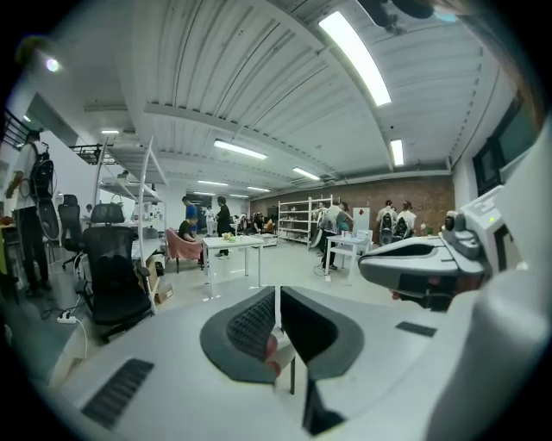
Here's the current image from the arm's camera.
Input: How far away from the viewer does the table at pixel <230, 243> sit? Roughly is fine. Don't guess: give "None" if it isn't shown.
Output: 1.7 meters
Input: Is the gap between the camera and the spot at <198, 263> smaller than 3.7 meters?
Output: yes
